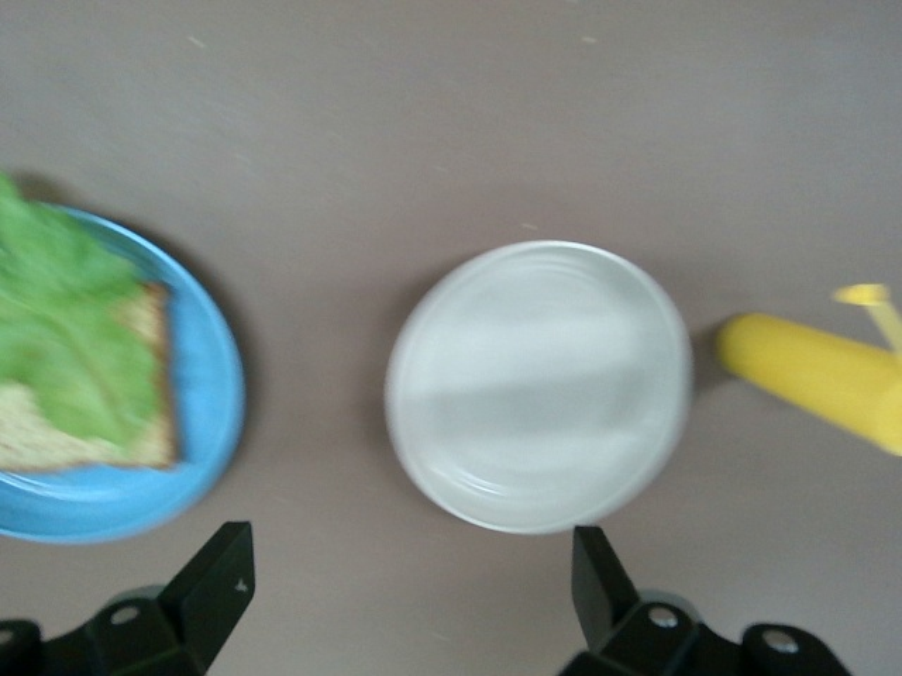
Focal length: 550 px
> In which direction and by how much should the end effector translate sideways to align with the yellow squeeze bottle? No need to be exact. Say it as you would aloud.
Right twenty-three centimetres.
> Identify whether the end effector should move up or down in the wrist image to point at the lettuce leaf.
Up.
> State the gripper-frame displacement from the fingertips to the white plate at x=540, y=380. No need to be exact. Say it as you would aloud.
Right seven centimetres; up one centimetre; forward twenty centimetres.
